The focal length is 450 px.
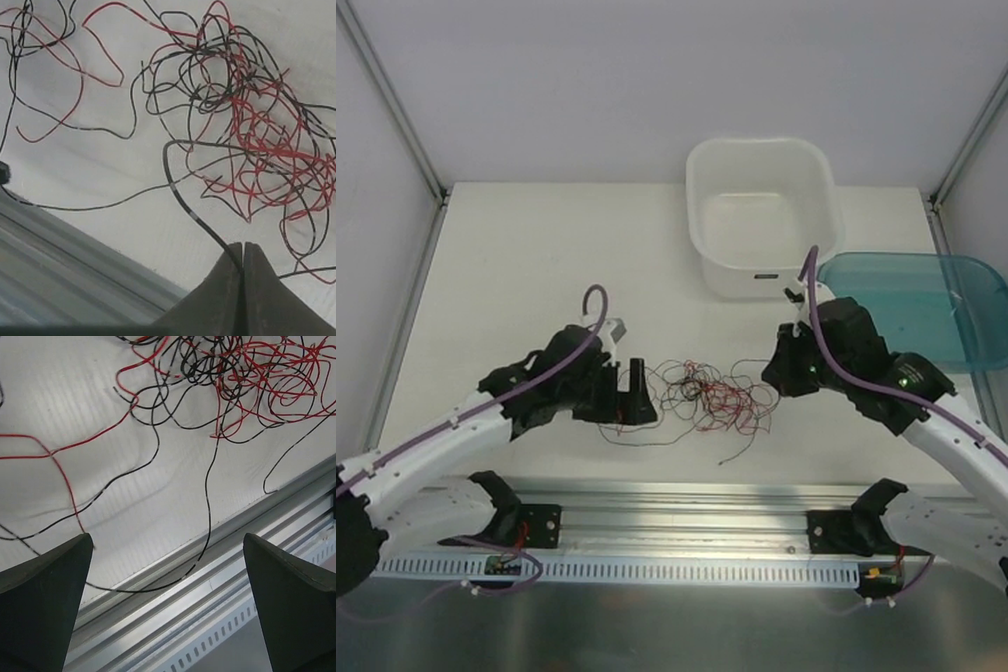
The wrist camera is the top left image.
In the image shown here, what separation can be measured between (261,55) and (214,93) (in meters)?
0.04

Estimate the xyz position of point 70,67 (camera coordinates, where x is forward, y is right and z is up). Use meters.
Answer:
(0.411, -0.082, 0.086)

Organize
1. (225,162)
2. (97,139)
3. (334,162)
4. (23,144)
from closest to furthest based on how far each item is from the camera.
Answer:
(334,162), (225,162), (97,139), (23,144)

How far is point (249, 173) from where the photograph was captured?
33.4 centimetres

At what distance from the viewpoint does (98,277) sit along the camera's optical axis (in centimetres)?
40.5

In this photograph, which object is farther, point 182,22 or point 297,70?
point 182,22

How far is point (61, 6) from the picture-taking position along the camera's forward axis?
1.356 ft

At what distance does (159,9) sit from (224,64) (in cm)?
7.2

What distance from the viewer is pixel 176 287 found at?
0.37 metres

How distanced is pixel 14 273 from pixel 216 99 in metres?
0.26

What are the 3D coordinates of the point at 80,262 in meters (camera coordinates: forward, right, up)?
(0.414, -0.077, -0.084)

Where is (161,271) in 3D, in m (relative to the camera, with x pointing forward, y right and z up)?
(0.374, -0.005, -0.085)

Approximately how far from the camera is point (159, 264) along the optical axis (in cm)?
37.5

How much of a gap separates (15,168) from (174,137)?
16.7 centimetres

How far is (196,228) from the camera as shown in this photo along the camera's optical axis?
14.10 inches

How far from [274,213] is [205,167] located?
66 mm

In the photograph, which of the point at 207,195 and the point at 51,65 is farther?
the point at 51,65

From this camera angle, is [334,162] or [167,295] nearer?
[334,162]

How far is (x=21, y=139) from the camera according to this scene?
43.9 cm

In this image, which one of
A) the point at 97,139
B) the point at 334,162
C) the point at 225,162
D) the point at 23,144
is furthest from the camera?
the point at 23,144

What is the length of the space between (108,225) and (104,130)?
81mm

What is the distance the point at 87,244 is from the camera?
1.344ft

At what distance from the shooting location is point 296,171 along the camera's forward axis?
31.7 cm
